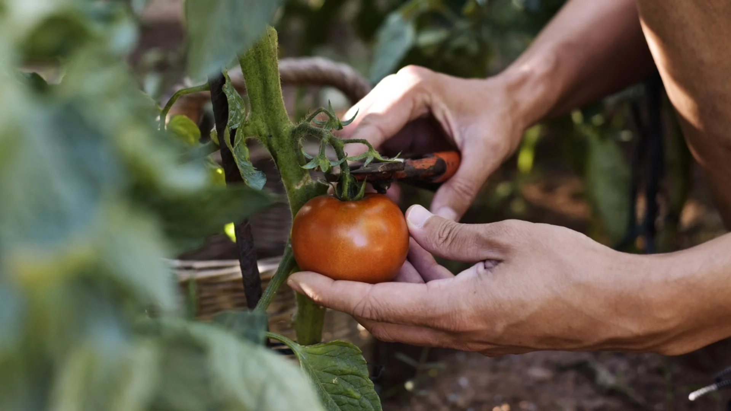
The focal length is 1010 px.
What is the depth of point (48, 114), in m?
0.352
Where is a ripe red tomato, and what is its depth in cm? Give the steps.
Pixel: (350, 238)
Edges: (292, 234), (407, 241)
Span in pixels = √((407 - 292)² + (241 - 234)²) = 115 px
True span ≈ 6.6 cm
Depth = focal length × true span / span in pixels = 1010 × 6.6 / 115 = 58.0 cm
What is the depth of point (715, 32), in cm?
64.7
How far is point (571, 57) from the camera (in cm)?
78.8
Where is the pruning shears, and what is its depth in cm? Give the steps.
Pixel: (410, 171)
Edges: (353, 176), (458, 165)
Span in pixels = √((458 - 353)² + (176 - 165)²) = 106 px
True span ≈ 6.7 cm
Depth = focal length × true span / span in pixels = 1010 × 6.7 / 106 = 63.8 cm
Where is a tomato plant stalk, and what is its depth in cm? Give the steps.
Pixel: (285, 161)
Edges: (267, 27), (311, 343)
Span in pixels = √((311 - 267)² + (343 - 27)²) = 319 px
True span ≈ 18.0 cm
Depth = focal length × true span / span in pixels = 1010 × 18.0 / 319 = 57.0 cm
